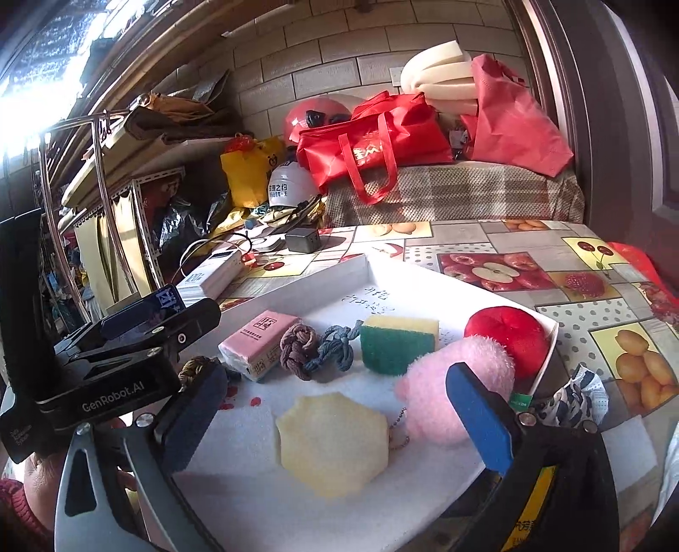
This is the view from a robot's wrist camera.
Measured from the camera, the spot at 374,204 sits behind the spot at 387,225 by 134 millimetres.
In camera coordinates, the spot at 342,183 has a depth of 661 millimetres.
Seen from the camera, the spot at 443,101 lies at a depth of 558 millimetres.
